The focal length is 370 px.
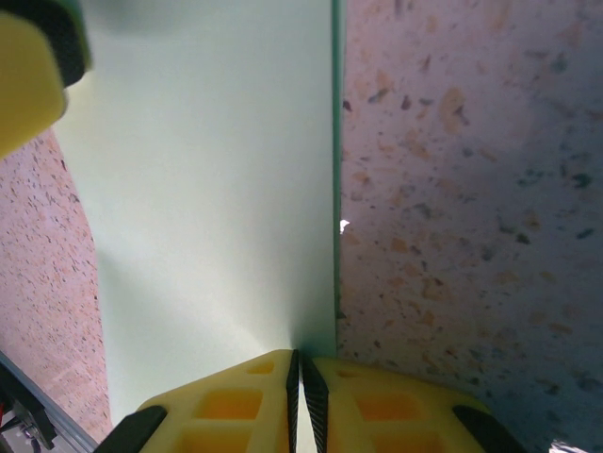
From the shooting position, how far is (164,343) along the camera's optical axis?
13.2 centimetres

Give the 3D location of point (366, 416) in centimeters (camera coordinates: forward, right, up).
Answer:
(6.8, 1.2, -3.5)

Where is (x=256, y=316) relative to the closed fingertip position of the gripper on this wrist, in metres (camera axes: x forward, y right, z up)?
(0.001, -0.013, 0.013)

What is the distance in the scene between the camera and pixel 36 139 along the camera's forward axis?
0.405 ft

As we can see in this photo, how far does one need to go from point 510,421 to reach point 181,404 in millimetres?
58

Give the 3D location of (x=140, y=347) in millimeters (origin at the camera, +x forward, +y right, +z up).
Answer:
(147, -65, -47)

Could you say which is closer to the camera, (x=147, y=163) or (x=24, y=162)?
(x=147, y=163)

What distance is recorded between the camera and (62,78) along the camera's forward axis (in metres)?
0.084

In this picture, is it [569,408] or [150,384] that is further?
[150,384]

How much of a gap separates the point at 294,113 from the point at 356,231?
0.023 m

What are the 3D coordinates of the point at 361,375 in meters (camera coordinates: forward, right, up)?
(0.075, 0.012, -0.029)

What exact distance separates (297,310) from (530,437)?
50 millimetres

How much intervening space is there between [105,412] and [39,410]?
7.07 inches

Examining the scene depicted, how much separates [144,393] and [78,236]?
80 mm

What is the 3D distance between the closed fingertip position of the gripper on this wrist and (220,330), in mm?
29

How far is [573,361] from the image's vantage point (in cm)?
5.5

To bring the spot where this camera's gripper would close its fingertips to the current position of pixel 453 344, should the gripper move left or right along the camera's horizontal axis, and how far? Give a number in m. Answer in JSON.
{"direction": "right", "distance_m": 0.026}

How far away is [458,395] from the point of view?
65mm

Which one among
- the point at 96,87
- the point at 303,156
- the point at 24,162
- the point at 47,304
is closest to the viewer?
the point at 303,156

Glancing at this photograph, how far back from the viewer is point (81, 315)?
6.82 inches

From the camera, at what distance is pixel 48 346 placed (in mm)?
236

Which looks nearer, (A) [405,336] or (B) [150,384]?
(A) [405,336]

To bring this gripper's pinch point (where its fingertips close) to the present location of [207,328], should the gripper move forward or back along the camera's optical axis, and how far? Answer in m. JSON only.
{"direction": "forward", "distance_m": 0.018}

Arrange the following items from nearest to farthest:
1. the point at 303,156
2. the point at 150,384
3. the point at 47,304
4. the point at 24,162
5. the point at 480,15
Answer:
the point at 480,15 < the point at 303,156 < the point at 24,162 < the point at 150,384 < the point at 47,304

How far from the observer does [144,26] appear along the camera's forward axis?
0.074 m

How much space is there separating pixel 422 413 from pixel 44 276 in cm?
19.0

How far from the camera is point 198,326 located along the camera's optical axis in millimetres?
113
